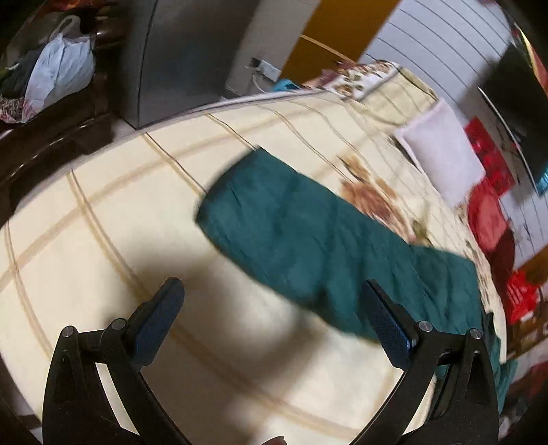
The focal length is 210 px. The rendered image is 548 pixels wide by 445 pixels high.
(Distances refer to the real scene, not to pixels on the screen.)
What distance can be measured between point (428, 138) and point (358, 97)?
0.288m

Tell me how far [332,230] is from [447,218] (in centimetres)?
54.9

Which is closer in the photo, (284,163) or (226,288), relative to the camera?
(226,288)

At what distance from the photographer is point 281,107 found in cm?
32.6

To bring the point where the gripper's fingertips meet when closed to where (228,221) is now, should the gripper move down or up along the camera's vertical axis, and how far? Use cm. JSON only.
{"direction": "up", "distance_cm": 3.7}

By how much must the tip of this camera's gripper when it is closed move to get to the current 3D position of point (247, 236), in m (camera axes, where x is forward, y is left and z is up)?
(0.018, 0.017, 0.026)

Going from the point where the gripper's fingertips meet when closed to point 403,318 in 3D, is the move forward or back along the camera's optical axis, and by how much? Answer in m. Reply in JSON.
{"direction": "back", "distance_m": 0.063}

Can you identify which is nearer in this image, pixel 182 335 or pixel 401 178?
pixel 182 335

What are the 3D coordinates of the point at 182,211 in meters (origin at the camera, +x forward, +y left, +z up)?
(0.161, 0.072, 0.011)

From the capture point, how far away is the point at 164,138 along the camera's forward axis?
191 millimetres

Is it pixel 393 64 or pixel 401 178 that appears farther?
pixel 393 64

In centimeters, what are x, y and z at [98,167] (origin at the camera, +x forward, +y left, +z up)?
(14.0, 15.9, 5.3)

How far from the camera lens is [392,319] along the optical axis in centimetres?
7.0

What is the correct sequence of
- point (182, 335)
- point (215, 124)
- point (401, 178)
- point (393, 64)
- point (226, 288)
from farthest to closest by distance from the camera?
1. point (393, 64)
2. point (401, 178)
3. point (215, 124)
4. point (226, 288)
5. point (182, 335)

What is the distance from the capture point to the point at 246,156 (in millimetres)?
195

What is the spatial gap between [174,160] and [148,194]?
0.153 feet

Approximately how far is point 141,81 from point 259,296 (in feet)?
2.639

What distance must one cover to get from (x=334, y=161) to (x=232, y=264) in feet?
0.754

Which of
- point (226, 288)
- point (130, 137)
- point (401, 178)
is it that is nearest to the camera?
point (226, 288)

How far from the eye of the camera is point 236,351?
0.120 m

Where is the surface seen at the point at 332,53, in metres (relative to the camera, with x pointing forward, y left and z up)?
(0.757, -0.302, 0.842)

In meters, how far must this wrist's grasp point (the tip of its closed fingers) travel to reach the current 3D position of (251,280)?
0.027

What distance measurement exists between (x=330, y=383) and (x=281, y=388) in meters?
0.046

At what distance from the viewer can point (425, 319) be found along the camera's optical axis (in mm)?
153

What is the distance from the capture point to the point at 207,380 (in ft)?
0.331

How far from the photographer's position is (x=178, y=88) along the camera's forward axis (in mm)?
730

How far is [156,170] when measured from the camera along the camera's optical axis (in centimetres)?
16.9
